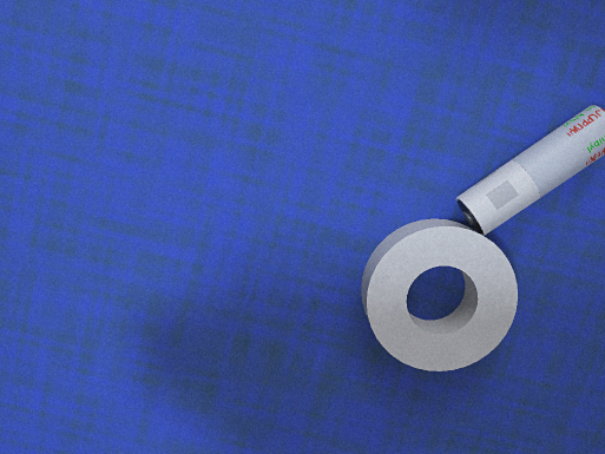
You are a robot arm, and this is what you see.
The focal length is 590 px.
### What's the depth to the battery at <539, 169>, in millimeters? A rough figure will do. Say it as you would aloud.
two hundred fifty-five millimetres

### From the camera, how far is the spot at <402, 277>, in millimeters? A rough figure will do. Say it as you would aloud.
two hundred sixty-four millimetres

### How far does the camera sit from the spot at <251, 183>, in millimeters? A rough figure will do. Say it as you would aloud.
two hundred seventy-three millimetres

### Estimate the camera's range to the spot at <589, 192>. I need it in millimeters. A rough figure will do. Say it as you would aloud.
two hundred seventy-nine millimetres

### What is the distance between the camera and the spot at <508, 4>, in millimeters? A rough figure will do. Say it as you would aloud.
two hundred sixty-two millimetres

